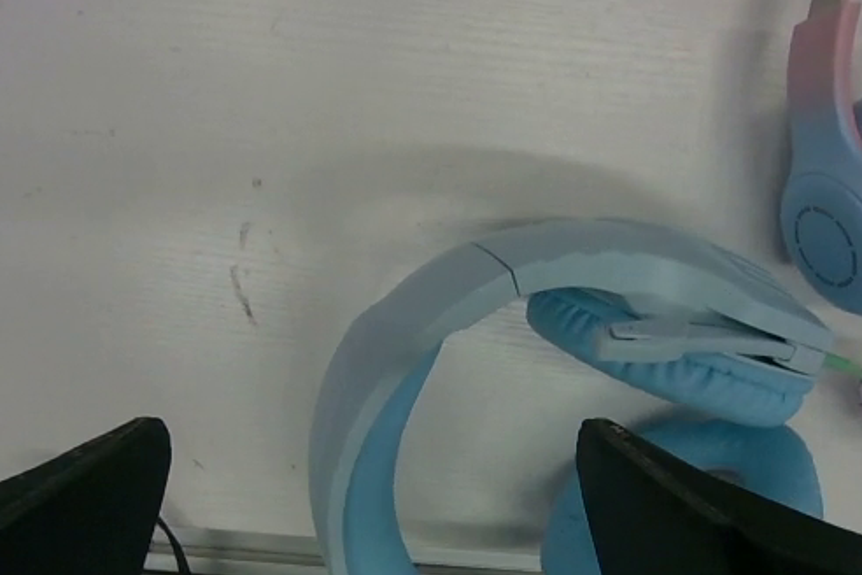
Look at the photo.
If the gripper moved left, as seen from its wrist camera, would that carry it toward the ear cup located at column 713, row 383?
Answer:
no
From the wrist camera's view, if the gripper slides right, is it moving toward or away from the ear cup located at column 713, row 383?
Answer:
toward
